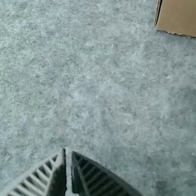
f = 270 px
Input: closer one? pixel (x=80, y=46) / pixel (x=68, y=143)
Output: pixel (x=68, y=143)
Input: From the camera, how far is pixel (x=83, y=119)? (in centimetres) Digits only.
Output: 18.5
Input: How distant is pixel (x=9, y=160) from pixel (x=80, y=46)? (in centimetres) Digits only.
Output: 10.1
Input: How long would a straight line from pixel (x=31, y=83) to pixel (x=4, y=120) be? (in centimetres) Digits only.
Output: 3.3
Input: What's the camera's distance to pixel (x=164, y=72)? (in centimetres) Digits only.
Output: 20.0
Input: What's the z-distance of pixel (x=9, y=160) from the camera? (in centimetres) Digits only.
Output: 17.7
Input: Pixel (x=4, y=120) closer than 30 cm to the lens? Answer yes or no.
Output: Yes
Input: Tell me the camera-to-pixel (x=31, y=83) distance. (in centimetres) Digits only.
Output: 20.1
